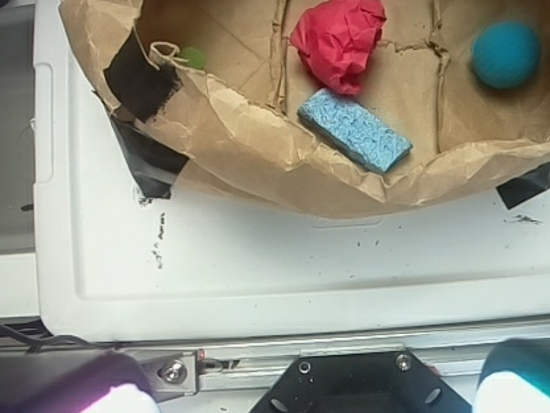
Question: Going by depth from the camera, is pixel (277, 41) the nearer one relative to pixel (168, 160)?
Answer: no

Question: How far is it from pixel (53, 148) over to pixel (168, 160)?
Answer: 0.119 meters

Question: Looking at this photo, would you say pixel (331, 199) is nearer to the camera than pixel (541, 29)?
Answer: yes

